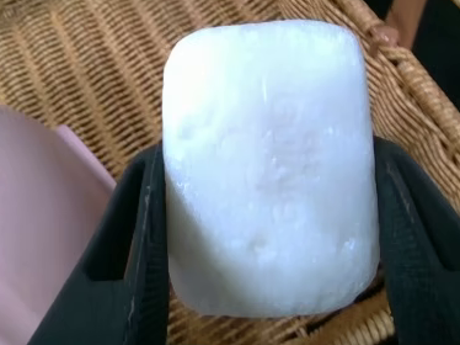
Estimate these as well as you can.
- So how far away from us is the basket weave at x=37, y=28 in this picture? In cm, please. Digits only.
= 28.4
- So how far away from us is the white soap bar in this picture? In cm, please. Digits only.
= 10.5
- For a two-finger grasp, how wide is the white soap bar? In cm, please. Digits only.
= 5.6
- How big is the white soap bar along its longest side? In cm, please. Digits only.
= 8.2
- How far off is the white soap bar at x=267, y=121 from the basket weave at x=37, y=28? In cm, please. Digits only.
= 24.9
